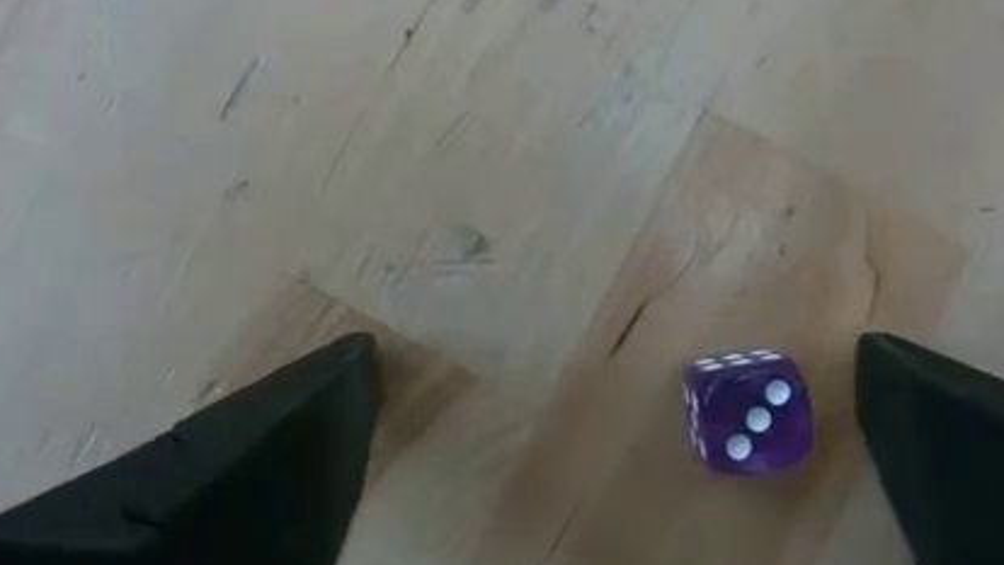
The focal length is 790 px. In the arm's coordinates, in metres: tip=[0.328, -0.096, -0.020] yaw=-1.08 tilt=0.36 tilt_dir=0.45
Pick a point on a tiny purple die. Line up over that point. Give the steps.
Tiny purple die: pixel (748, 415)
Going straight down, the gripper lands at: (622, 362)
Offset right in the picture ≈ 0.015 m
Offset up in the picture ≈ -0.004 m
Picture right, in the arm's axes = (cos(yaw), sin(yaw)) = (cos(-1.08), sin(-1.08)) = (0.471, -0.882)
Picture up, in the arm's axes = (-sin(yaw), cos(yaw)) = (0.882, 0.471)
Move = offset right × picture right + offset up × picture up = 0.015 × (0.471, -0.882) + (-0.004) × (0.882, 0.471) = (0.004, -0.015) m
New position = tip + move = (0.328, -0.096) + (0.004, -0.015) = (0.332, -0.111) m
Length of the move = √(0.004² + (-0.015)²) = 0.016 m
Lined up before moving (within 0.02 m)? 0.016 < 0.02, so yes
